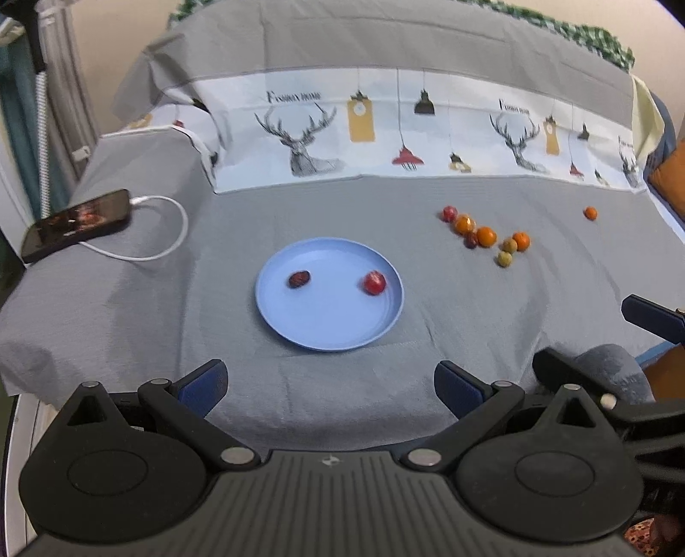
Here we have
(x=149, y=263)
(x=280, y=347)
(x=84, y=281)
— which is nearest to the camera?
(x=84, y=281)

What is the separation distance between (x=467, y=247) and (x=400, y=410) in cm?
32.0

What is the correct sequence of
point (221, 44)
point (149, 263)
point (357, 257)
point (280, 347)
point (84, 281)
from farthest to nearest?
point (221, 44)
point (357, 257)
point (280, 347)
point (149, 263)
point (84, 281)

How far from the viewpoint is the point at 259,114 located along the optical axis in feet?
2.09

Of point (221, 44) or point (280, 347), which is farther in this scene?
point (221, 44)

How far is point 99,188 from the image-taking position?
1.126 ft

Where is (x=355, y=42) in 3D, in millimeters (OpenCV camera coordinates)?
(52, -567, 584)

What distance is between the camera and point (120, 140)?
441mm

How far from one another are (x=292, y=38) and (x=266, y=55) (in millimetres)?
73

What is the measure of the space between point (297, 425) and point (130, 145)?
0.52m

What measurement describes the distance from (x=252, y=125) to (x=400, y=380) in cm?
61.1

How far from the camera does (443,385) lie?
0.13 metres

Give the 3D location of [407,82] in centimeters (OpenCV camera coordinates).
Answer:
(17.9, -49.5, 64.8)

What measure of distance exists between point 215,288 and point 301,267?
0.434 ft

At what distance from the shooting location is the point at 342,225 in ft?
1.82

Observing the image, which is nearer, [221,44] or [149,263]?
[149,263]

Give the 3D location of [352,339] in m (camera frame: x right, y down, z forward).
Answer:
(0.024, 0.068, 0.395)

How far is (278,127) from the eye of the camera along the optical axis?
0.67 meters

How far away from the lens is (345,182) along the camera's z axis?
64.7 cm

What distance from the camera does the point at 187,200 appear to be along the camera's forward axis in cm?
46.7

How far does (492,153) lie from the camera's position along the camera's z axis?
2.411ft

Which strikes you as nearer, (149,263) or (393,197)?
(149,263)

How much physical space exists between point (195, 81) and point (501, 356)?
0.79 m
